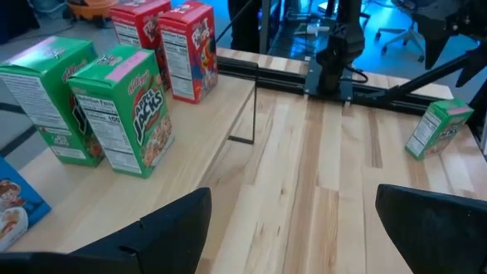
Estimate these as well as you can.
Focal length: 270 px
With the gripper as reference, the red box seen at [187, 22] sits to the left.
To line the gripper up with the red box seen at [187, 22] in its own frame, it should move 4.2 in to the left and 3.6 in up.
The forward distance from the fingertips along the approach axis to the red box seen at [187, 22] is 10.0 in.
